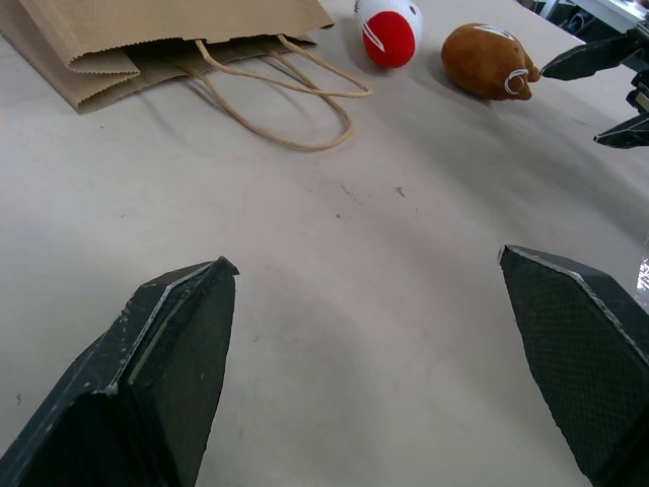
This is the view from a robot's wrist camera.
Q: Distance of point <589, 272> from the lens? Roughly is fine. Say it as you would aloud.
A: Seventy-four millimetres
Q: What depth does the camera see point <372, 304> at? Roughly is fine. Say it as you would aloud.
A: One hundred seventy-five millimetres
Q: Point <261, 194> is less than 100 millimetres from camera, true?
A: No
